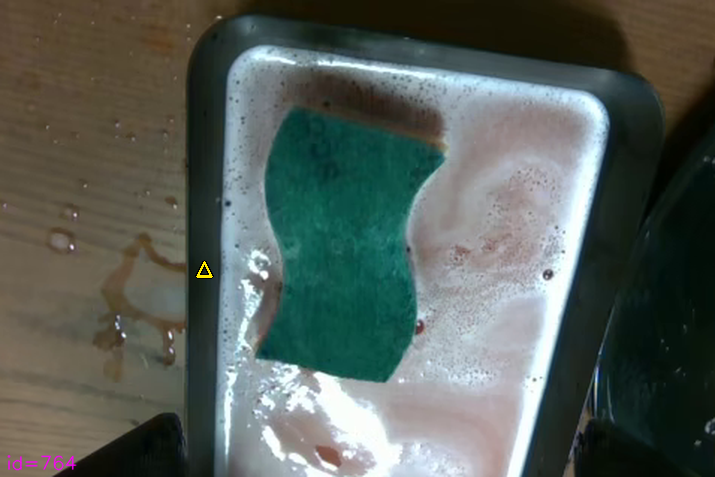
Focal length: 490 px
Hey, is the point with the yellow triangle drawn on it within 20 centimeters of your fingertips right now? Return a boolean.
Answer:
true
